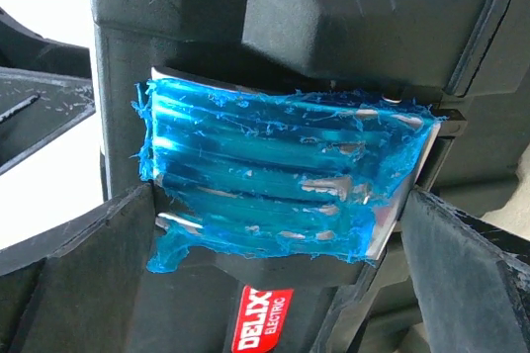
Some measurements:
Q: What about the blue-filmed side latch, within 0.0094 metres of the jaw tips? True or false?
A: False.
